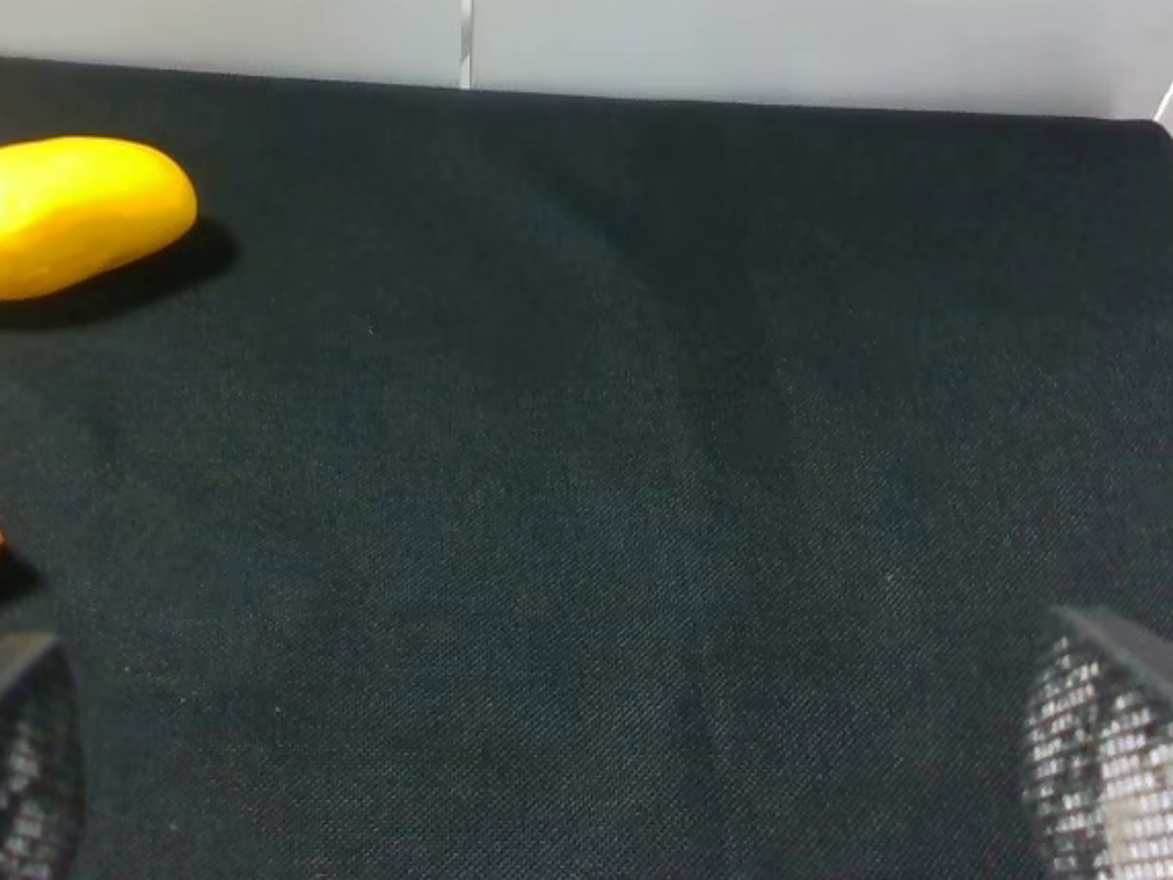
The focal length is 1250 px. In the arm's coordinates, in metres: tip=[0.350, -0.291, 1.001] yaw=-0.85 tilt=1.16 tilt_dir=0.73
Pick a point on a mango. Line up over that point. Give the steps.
Mango: pixel (31, 218)
Going straight down, the gripper lands: below the image
Error right in the image ≈ -0.176 m
Error up in the image ≈ 0.306 m
Image right, in the arm's axes = (cos(yaw), sin(yaw)) = (cos(-0.85), sin(-0.85)) = (0.660, -0.751)
Image up, in the arm's axes = (-sin(yaw), cos(yaw)) = (0.751, 0.660)
Move = error right × image right + error up × image up = -0.176 × (0.660, -0.751) + 0.306 × (0.751, 0.660) = (0.114, 0.334) m
Goal = tip + move = (0.350, -0.291) + (0.114, 0.334) = (0.464, 0.043) m
Distance to move = √(0.114² + 0.334²) = 0.353 m
Lined up to begin with (within 0.02 m)? 0.353 ≥ 0.02, so no
